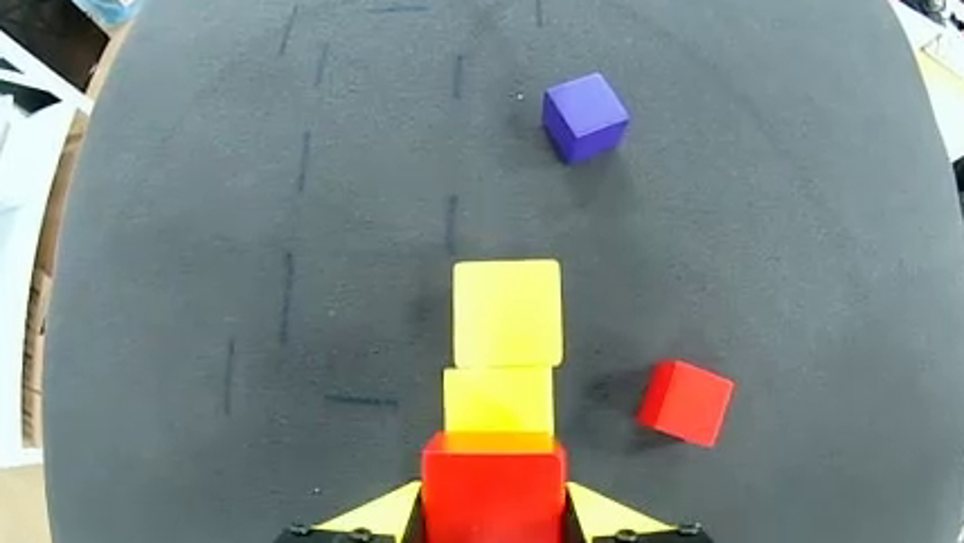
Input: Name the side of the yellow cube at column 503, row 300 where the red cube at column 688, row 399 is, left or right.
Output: Right.
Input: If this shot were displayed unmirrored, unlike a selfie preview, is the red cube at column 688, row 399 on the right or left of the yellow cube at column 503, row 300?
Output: Right.
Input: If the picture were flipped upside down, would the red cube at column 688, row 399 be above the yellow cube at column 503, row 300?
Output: Yes.
